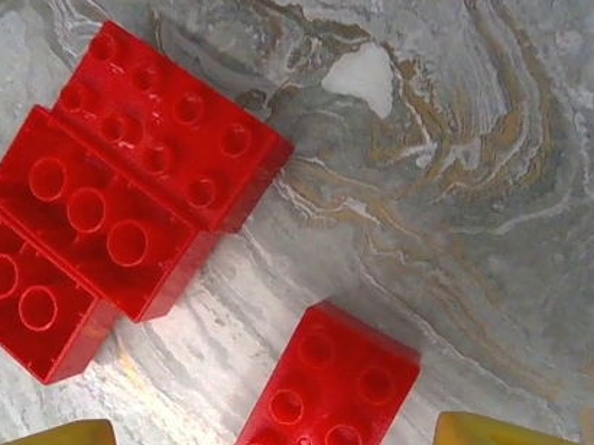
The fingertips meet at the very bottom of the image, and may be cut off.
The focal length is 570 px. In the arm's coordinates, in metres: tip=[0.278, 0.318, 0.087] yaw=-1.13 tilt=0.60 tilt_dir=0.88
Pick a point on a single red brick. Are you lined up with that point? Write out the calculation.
Single red brick: at (311, 439)
Where the gripper would land, going straight down: (329, 390)
Error right in the picture: about -0.005 m
Error up in the picture: about -0.013 m
Picture right, in the arm's axes = (cos(yaw), sin(yaw)) = (cos(-1.13), sin(-1.13)) = (0.427, -0.904)
Picture up, in the arm's axes = (-sin(yaw), cos(yaw)) = (0.904, 0.427)
Move = error right * picture right + error up * picture up = -0.005 * (0.427, -0.904) + (-0.013) * (0.904, 0.427) = (-0.014, -0.001) m
Target = tip + move = (0.278, 0.318) + (-0.014, -0.001) = (0.264, 0.317) m
Distance to move = sqrt((-0.014)^2 + (-0.001)^2) = 0.014 m
Lined up (within 0.02 m)? 0.014 < 0.02, so yes
